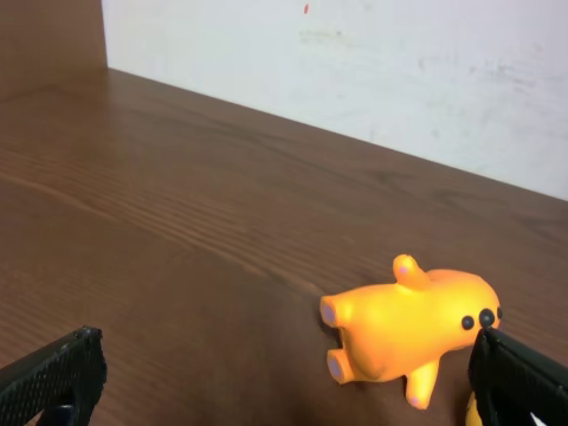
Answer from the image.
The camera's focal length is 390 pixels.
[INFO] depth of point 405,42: 524 millimeters.
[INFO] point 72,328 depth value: 271 millimeters.
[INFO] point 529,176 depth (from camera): 561 millimeters.
